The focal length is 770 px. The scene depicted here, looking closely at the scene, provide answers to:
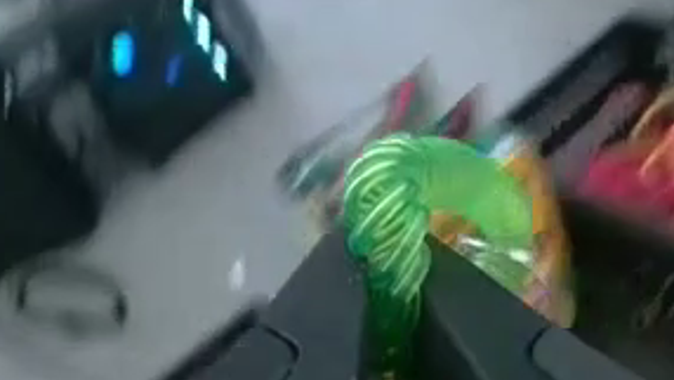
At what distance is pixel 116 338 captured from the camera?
196.8 cm

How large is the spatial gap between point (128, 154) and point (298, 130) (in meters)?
0.654

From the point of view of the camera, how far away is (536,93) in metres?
0.359

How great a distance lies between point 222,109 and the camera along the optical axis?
8.513 ft

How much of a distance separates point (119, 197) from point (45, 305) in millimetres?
484

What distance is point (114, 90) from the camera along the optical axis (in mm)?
2401

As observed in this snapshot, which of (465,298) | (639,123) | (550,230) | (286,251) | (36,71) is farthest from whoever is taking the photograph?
(36,71)

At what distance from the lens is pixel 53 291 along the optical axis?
2.118 metres

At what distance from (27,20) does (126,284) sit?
2.978 ft

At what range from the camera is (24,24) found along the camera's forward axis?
2.286 m

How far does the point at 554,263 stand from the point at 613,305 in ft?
0.121

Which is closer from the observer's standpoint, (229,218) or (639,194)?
(639,194)

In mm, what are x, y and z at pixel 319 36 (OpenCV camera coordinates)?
(-66, -557, 2743)

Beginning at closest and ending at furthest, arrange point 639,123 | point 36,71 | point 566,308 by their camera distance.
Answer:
1. point 566,308
2. point 639,123
3. point 36,71

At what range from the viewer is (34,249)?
89.76 inches

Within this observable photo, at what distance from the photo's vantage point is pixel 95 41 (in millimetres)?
2338

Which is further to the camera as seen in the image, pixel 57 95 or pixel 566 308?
pixel 57 95

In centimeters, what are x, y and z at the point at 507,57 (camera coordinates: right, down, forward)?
(49.2, -38.4, 220.5)

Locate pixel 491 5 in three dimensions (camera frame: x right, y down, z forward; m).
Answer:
(0.495, -0.594, 2.440)

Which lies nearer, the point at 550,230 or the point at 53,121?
the point at 550,230

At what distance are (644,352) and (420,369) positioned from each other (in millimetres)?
244

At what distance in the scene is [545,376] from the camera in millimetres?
66

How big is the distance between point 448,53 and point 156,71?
36.93 inches
